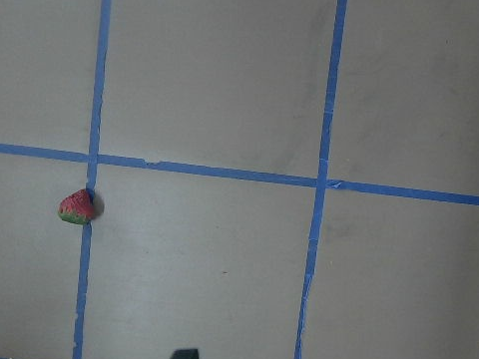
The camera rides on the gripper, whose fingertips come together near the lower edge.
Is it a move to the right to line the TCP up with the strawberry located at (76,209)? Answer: no
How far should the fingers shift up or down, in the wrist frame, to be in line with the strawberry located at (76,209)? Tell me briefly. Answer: A correction of 0.7 centimeters up.
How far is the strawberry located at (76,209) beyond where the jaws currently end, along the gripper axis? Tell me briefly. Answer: 30.5 centimeters or so.
